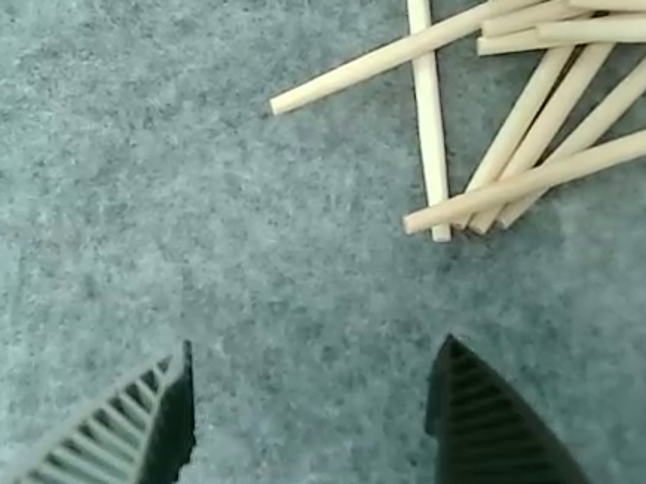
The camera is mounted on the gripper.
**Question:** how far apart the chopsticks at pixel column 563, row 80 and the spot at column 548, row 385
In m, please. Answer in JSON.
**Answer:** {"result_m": 0.064}

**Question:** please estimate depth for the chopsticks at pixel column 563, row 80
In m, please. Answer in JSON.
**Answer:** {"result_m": 0.151}

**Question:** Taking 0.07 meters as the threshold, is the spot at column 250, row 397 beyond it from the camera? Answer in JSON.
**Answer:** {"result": true}

